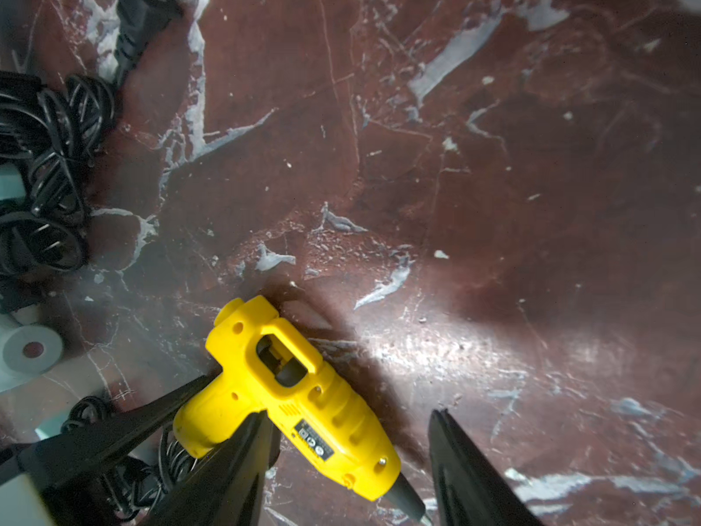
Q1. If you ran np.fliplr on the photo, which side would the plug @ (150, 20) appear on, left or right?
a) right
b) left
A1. a

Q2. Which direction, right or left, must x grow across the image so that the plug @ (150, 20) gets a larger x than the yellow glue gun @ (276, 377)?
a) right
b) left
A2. b

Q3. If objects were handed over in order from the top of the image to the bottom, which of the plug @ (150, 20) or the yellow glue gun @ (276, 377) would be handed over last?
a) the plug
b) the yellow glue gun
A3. b

